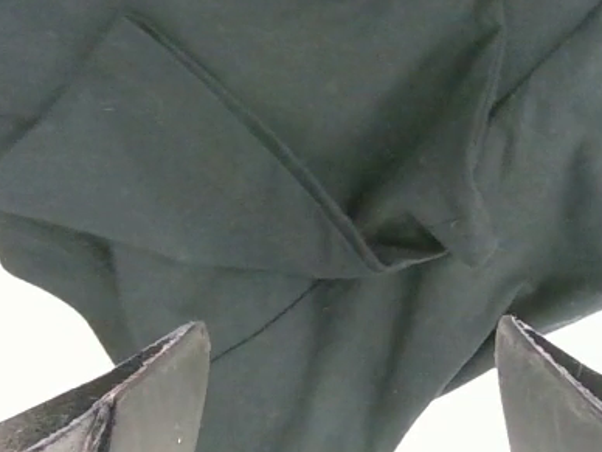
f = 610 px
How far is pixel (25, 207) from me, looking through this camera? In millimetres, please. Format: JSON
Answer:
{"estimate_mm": 227}
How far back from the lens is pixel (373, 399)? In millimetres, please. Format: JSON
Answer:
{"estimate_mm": 246}
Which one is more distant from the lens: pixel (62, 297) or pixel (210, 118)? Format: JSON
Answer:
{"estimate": "pixel (62, 297)"}
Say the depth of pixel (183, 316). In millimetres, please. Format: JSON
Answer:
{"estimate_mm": 240}
